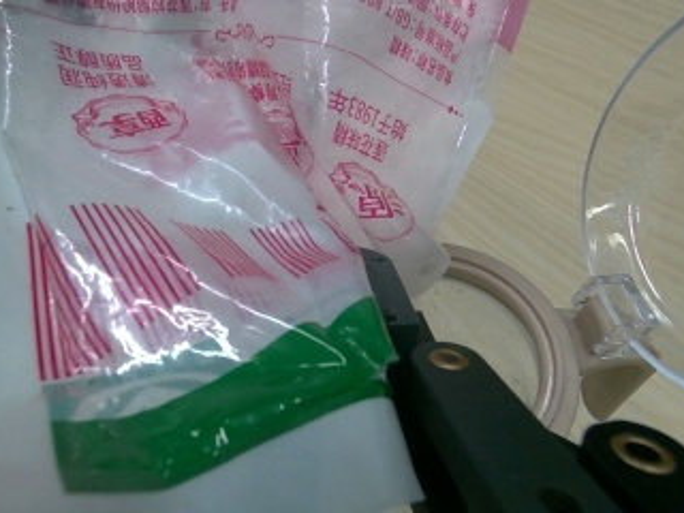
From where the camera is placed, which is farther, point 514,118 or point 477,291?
point 514,118

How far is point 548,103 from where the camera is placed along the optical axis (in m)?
0.340

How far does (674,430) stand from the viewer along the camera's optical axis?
0.208 meters

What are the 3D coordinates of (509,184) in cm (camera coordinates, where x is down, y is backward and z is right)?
(-4.4, -29.7, 10.3)

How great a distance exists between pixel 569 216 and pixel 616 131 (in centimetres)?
16.5

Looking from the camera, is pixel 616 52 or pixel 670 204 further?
pixel 616 52

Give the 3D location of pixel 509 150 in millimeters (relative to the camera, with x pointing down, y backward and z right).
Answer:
(-70, -316, 110)

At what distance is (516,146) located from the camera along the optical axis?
1.040ft

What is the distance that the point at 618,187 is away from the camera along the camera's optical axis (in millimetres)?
131

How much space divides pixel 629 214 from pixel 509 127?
0.707 feet

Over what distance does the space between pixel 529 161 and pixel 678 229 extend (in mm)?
89

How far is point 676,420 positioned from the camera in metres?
0.210

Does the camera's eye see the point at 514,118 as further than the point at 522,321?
Yes

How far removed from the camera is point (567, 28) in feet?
1.290

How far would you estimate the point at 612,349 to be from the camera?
13.3 cm

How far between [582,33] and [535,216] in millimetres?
206

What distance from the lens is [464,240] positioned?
0.274 metres

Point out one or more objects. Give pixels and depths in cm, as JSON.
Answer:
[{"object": "open jar", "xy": [505, 321], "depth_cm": 15.2}]
